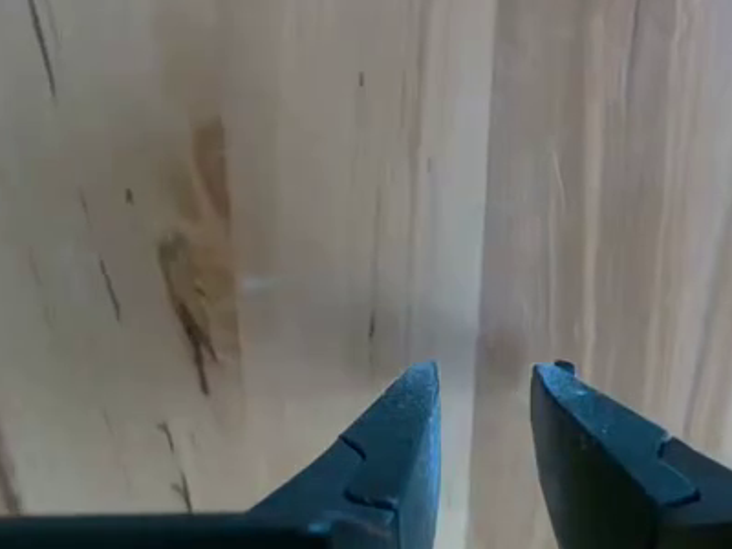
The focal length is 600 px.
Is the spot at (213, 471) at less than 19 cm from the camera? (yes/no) yes
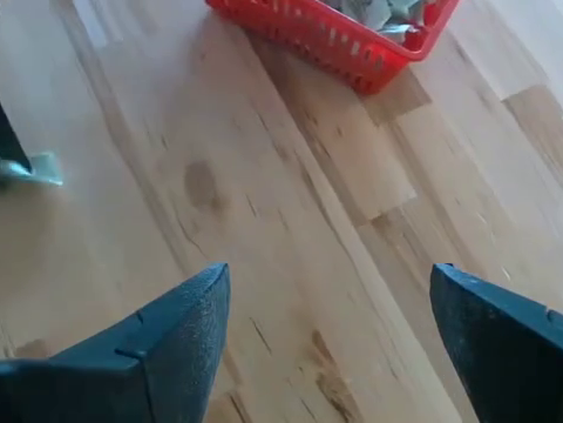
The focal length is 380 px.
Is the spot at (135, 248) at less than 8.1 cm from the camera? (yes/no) no
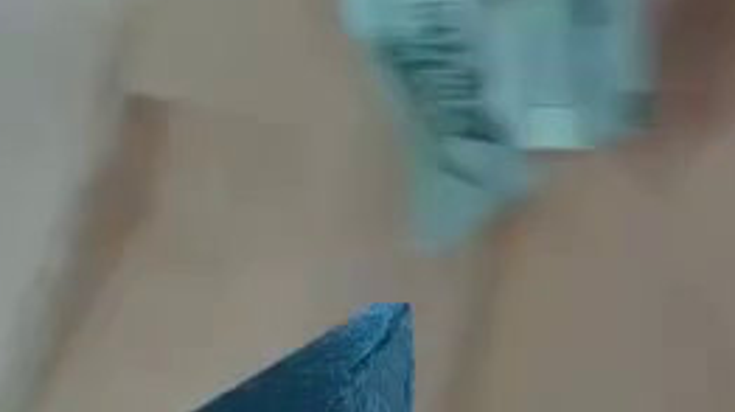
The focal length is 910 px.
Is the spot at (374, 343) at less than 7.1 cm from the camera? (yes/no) no
